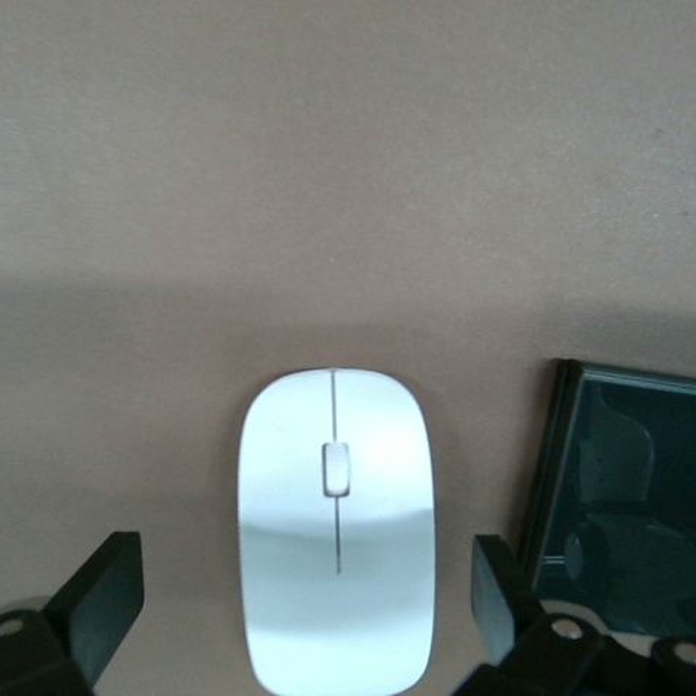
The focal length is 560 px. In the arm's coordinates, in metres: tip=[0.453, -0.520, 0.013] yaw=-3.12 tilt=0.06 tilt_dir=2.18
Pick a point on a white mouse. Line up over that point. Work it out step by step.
White mouse: at (338, 529)
Going straight down, the gripper lands at: (307, 566)
Error right in the image ≈ 0.009 m
Error up in the image ≈ 0.014 m
Image right, in the arm's axes = (cos(yaw), sin(yaw)) = (cos(-3.12), sin(-3.12)) = (-1.000, -0.022)
Image up, in the arm's axes = (-sin(yaw), cos(yaw)) = (0.022, -1.000)
Move = error right · image right + error up · image up = 0.009 · (-1.000, -0.022) + 0.014 · (0.022, -1.000) = (-0.009, -0.014) m
New position = tip + move = (0.453, -0.520) + (-0.009, -0.014) = (0.444, -0.534) m
Distance to move = √((-0.009)² + (-0.014)²) = 0.017 m
Already lined up (within 0.02 m)? 0.017 < 0.02, so yes
